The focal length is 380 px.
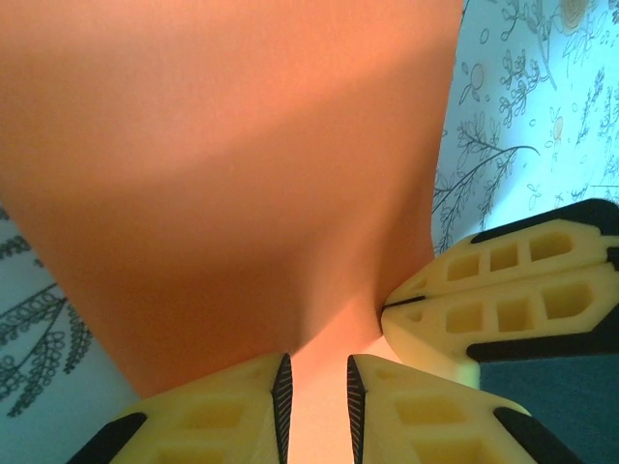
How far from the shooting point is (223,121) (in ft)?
0.232

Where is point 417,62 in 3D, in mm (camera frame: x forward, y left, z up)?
(107, -30, 49)

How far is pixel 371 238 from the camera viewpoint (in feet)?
0.358

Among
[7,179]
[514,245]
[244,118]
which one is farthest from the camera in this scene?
[514,245]

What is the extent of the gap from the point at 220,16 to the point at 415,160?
72 mm

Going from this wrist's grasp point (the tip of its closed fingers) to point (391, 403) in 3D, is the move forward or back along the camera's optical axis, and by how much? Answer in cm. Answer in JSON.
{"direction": "back", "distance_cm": 2.8}

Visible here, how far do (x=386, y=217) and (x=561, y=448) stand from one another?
7.0 cm

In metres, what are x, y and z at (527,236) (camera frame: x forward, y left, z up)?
(0.108, -0.062, -0.001)

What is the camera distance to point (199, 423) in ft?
0.218

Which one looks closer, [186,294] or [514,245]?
[186,294]

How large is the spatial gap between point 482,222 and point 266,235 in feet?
0.371

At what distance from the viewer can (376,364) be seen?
81 millimetres

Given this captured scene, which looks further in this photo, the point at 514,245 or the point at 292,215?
the point at 514,245

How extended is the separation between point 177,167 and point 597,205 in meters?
0.108

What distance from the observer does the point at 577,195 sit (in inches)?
9.66

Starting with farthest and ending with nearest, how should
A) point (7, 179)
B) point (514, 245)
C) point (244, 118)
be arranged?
1. point (514, 245)
2. point (244, 118)
3. point (7, 179)

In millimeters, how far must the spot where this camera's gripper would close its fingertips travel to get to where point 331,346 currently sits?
15

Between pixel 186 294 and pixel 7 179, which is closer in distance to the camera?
pixel 7 179

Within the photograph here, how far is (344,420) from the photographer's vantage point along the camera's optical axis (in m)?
0.120

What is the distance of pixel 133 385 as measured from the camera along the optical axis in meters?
0.073

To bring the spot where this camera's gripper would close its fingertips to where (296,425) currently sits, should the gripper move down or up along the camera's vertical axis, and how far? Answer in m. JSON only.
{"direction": "down", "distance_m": 0.020}

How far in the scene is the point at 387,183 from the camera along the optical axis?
0.108 meters

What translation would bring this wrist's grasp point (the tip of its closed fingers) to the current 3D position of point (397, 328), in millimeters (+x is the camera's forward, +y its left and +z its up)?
(18, -24, 6)

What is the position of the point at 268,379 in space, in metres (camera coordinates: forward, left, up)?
(0.075, 0.009, -0.029)

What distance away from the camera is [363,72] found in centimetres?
9.2

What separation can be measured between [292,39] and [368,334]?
0.086 metres

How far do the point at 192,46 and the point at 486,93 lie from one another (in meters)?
0.117
